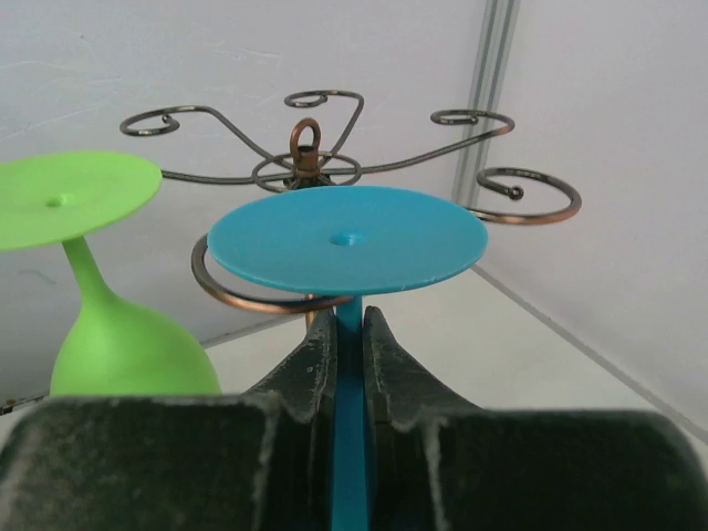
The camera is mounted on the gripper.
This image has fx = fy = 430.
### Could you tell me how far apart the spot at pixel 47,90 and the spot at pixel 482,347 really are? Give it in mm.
564

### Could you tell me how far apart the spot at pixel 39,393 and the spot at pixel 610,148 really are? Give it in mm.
769

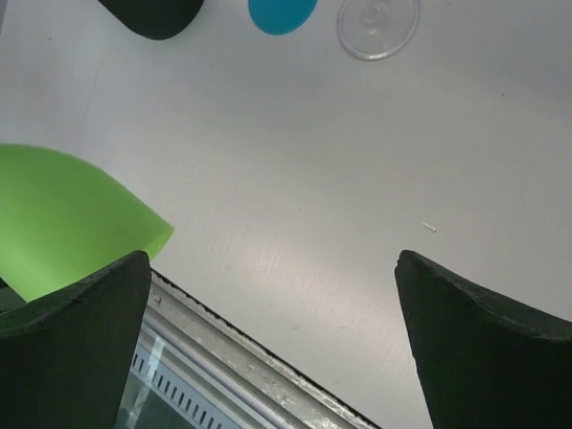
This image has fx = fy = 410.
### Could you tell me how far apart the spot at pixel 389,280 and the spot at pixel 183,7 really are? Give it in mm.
339

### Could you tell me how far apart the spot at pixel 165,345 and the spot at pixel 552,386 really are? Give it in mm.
454

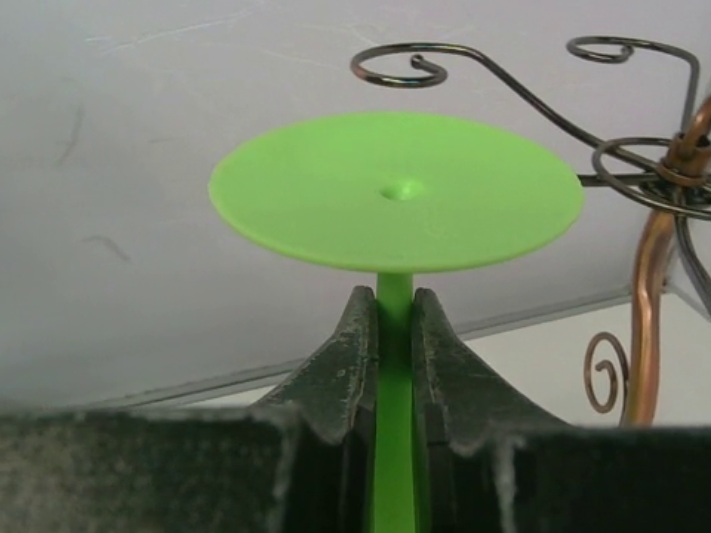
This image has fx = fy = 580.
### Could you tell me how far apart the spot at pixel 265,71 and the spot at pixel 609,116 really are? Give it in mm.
350

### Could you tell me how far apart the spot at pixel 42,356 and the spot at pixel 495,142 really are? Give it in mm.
481

